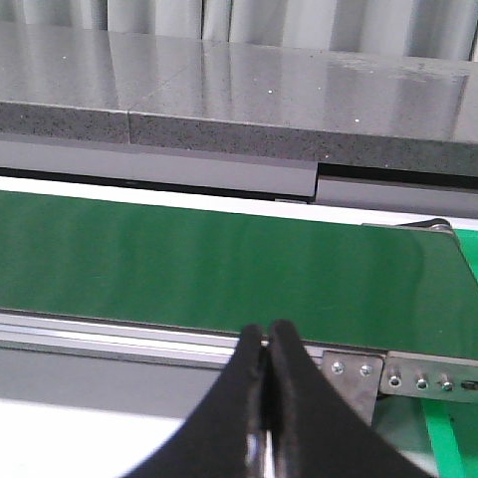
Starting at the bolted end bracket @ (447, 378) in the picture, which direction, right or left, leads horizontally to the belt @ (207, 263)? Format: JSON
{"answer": "left"}

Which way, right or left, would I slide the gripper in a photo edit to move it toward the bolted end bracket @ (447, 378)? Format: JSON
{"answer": "right"}

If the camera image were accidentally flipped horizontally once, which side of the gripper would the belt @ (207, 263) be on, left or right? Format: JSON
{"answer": "right"}

